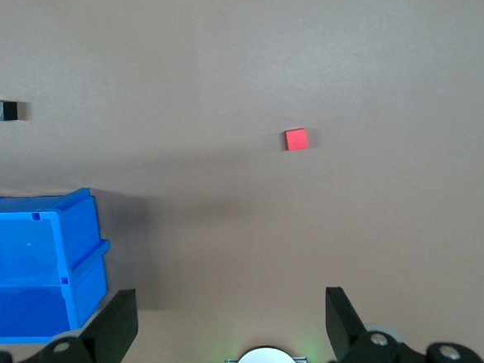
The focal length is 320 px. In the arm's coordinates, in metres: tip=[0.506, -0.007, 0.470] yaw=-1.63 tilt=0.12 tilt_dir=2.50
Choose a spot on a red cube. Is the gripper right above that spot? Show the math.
Red cube: pixel (296, 138)
Where the gripper would land: (260, 156)
Error right in the image: about 0.066 m
Error up in the image: about 0.036 m
Image right, in the arm's axes = (cos(yaw), sin(yaw)) = (cos(-1.63), sin(-1.63)) = (-0.059, -0.998)
Image up, in the arm's axes = (-sin(yaw), cos(yaw)) = (0.998, -0.059)
Move = error right * image right + error up * image up = 0.066 * (-0.059, -0.998) + 0.036 * (0.998, -0.059) = (0.032, -0.068) m
Target = tip + move = (0.506, -0.007) + (0.032, -0.068) = (0.538, -0.075) m
Distance to move = sqrt(0.032^2 + (-0.068)^2) = 0.075 m
Lined up (within 0.02 m)? 0.075 >= 0.02, so no
